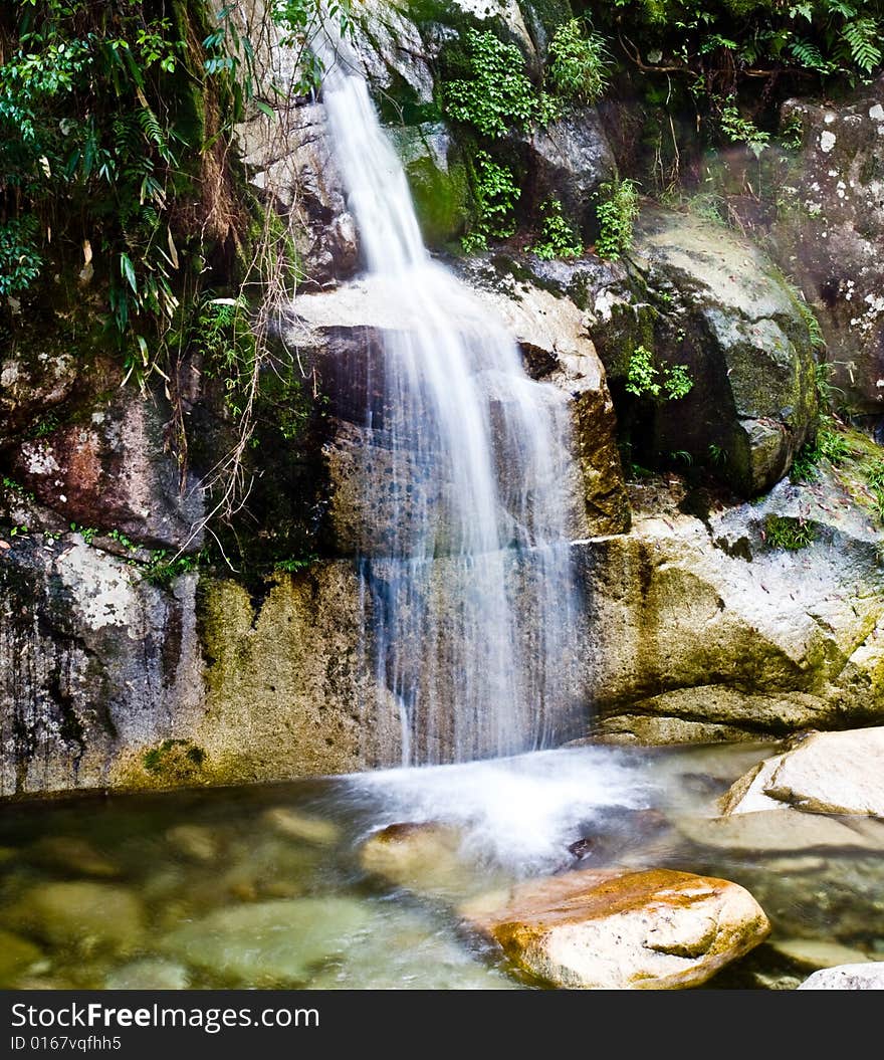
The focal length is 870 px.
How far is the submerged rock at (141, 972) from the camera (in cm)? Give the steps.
Endpoints: (105, 978), (190, 978)
Actual size: about 34.8 cm
Size in the image = 190 - 105 = 85 px
Depth = focal length * actual size / size in the image = 870 * 34.8 / 85 = 356.2 cm
